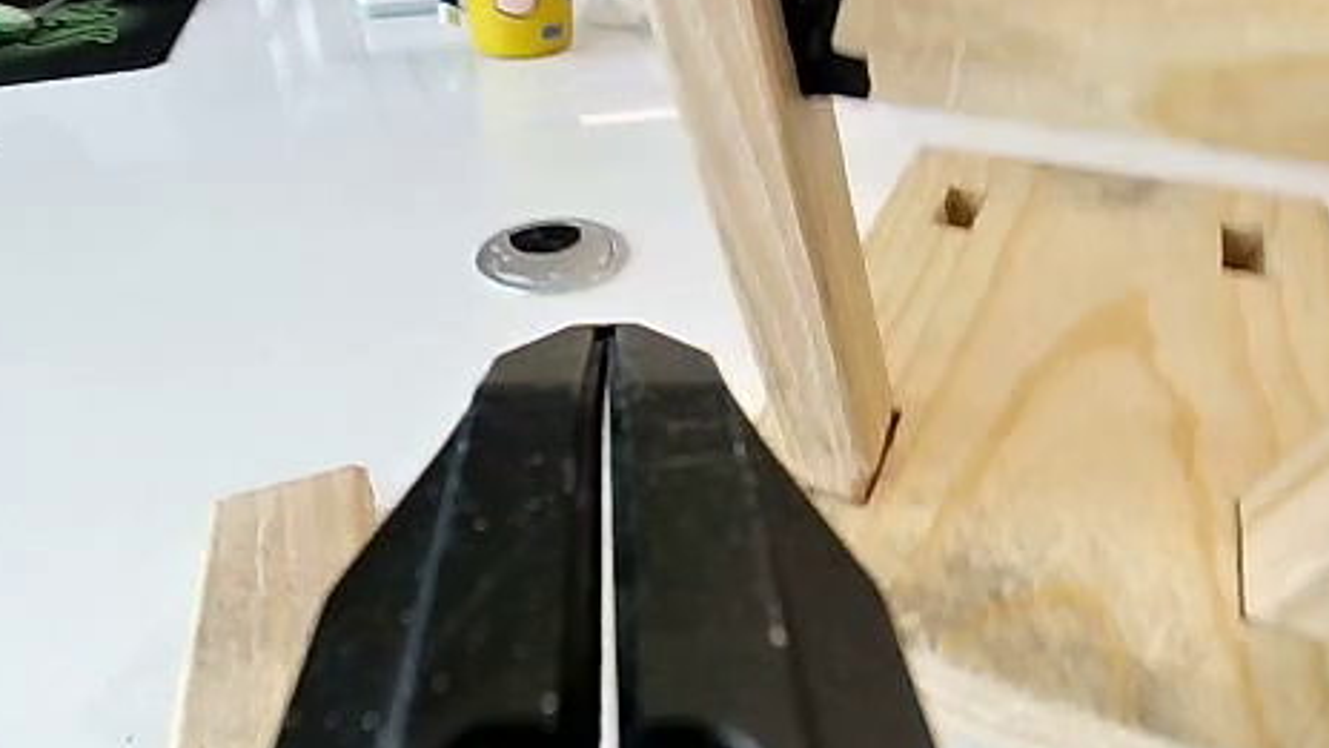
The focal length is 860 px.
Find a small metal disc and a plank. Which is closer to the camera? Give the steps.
Small metal disc: pixel (548, 256), depth ≈ 33.2 cm
Plank: pixel (279, 551), depth ≈ 19.3 cm
Compare the depths: 19.3 < 33.2
Answer: plank
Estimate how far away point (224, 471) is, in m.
0.24
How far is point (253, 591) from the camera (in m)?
0.18
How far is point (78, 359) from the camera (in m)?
0.29
